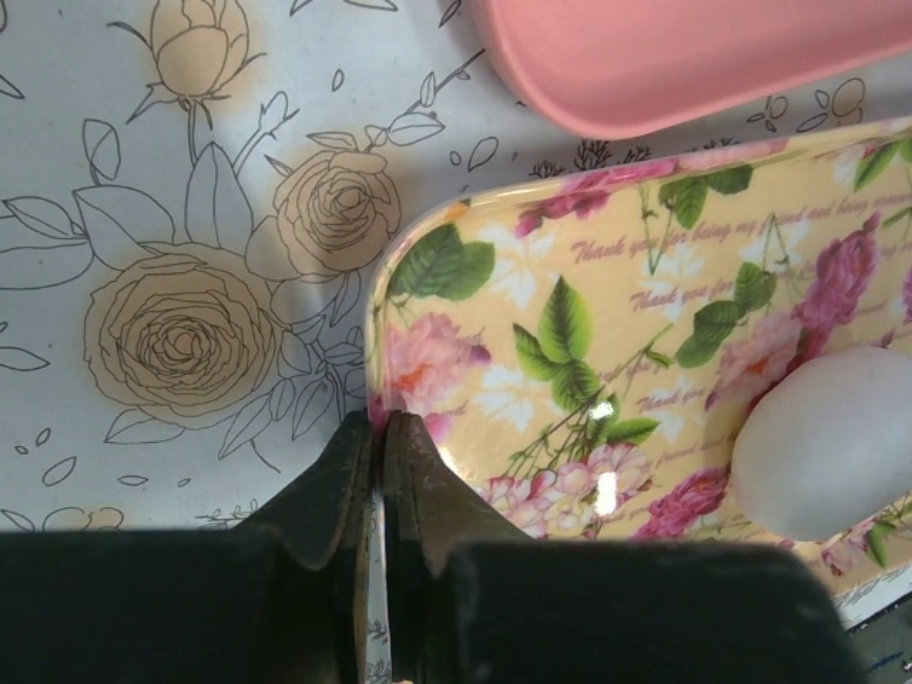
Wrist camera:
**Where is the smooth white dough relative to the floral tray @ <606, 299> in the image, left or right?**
right

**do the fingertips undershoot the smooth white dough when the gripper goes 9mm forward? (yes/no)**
yes

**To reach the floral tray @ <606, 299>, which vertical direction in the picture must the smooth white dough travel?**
up

